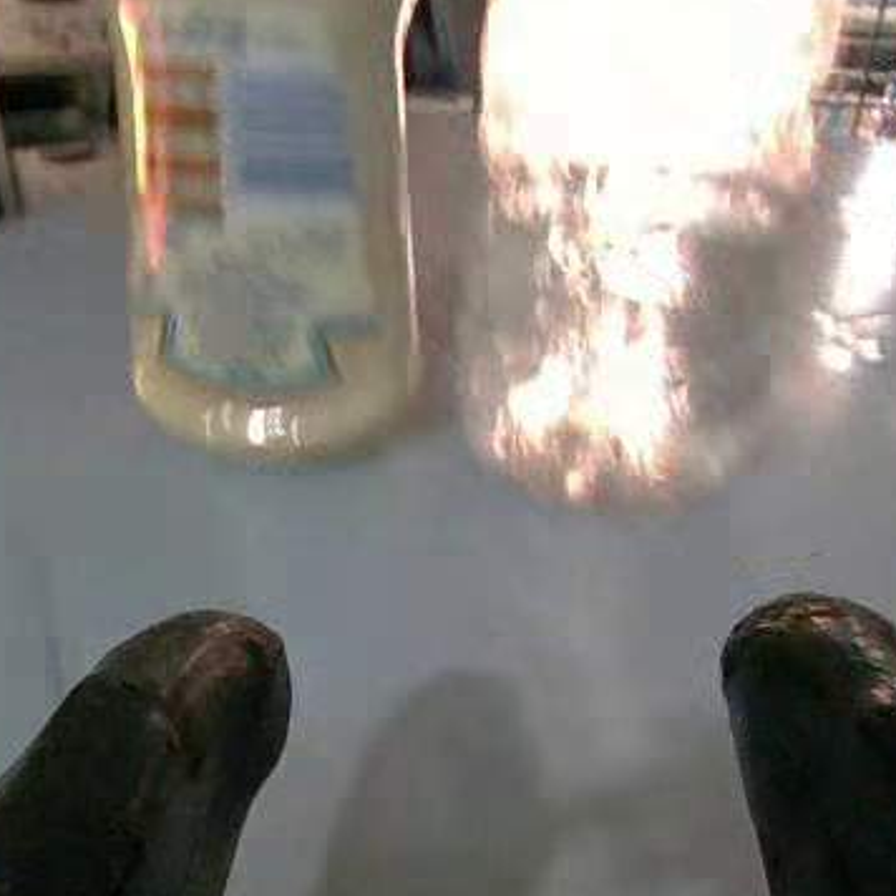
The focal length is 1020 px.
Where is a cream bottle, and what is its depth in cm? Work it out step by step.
Pixel: (270, 270)
Edges: (132, 228), (407, 224)
Size in pixels = sqrt((407 - 132)**2 + (228 - 224)**2) = 275 px
True size ~ 5.3 cm
Distance from the camera = focal length * true size / size in pixels = 1020 * 5.3 / 275 = 19.7 cm
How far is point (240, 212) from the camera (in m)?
0.183
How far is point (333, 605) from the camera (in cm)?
16.5
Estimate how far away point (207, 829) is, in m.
0.084
